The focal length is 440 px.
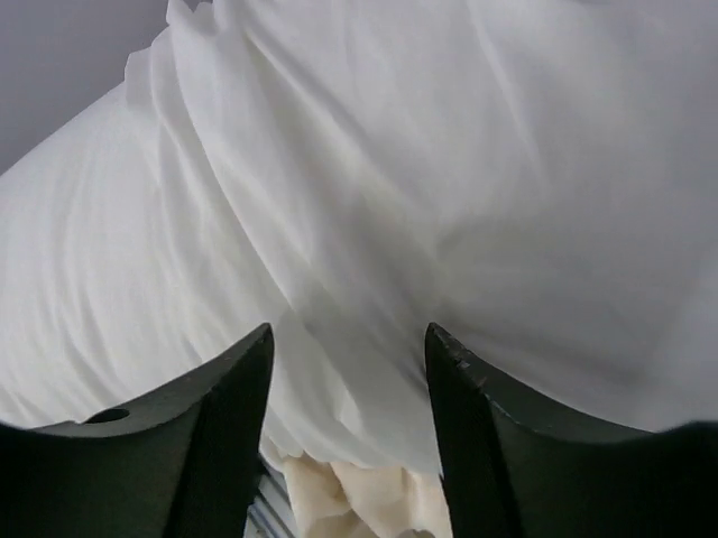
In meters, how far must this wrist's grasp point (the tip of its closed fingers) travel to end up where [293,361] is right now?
0.027

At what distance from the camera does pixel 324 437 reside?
0.556 feet

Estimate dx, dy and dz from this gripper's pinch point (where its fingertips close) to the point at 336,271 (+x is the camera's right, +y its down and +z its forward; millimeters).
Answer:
(-4, -20, -3)

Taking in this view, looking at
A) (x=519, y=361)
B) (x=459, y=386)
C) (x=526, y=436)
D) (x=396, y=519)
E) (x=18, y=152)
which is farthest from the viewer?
(x=18, y=152)

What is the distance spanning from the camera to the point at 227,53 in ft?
0.513

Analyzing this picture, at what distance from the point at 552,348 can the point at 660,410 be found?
3.5 centimetres

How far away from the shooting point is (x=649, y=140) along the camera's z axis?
0.115 metres

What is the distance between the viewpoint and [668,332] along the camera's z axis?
125 mm

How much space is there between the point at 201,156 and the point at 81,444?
0.140 metres

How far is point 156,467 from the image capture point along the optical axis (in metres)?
0.061

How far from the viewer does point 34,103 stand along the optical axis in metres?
0.524

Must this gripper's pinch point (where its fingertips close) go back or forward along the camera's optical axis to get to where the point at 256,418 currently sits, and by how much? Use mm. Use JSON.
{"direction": "back", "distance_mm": 27}

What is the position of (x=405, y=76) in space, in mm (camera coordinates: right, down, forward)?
(14, -60, 133)

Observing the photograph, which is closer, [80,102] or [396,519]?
[396,519]

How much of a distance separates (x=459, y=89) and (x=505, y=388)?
0.283 ft

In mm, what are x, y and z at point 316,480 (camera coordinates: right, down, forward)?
(-21, 105, 220)

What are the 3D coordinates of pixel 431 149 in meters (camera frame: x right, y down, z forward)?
(0.022, -0.037, 0.133)

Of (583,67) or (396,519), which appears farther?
(396,519)

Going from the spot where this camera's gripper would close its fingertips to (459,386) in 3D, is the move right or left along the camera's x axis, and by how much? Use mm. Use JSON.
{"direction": "right", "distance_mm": 27}

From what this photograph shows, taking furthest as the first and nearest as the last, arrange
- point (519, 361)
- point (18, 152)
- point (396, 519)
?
point (18, 152) > point (396, 519) > point (519, 361)

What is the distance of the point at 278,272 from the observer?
153mm

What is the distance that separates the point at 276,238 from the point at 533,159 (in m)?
0.085

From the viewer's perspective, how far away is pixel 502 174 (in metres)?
0.127

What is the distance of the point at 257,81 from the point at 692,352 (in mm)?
160

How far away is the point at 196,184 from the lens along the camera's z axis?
0.546 feet

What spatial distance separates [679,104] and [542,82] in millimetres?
34

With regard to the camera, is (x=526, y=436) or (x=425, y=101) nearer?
(x=526, y=436)
